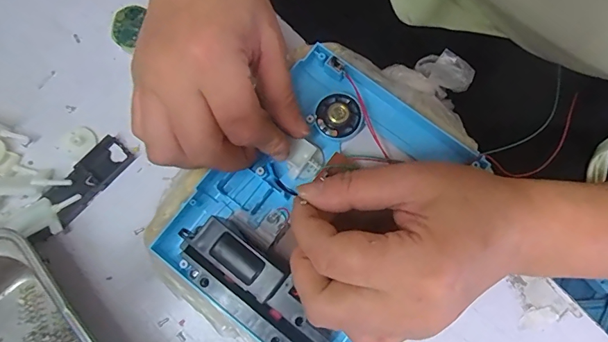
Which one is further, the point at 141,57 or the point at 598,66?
the point at 598,66

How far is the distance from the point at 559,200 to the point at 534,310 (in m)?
0.105

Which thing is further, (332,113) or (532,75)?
(532,75)

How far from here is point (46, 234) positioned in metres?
0.288

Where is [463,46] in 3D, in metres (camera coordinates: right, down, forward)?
(0.128, -0.100, 0.326)

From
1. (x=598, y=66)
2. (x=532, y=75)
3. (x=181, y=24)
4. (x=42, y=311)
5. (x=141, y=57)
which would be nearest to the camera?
(x=181, y=24)

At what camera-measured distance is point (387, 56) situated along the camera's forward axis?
35.3 cm

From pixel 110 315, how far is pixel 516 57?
347 mm

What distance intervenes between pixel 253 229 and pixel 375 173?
0.304 ft

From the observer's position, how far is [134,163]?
299mm

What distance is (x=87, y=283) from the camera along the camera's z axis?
286 mm

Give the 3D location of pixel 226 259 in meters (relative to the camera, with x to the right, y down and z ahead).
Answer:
(-0.040, 0.045, 0.218)

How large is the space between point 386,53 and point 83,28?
0.786 ft

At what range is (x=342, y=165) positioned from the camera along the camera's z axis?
0.250m

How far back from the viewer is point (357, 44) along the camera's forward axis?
355 mm

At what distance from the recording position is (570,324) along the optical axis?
0.871 ft

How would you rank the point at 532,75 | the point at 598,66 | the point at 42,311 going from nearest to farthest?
the point at 598,66 < the point at 42,311 < the point at 532,75

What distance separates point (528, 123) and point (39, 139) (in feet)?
1.235

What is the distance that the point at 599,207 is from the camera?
198 millimetres

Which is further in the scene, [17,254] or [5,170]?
[5,170]

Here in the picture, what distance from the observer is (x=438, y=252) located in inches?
6.85

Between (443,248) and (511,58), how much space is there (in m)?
0.214

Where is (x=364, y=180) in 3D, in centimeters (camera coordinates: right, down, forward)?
(3.0, 0.4, 20.3)
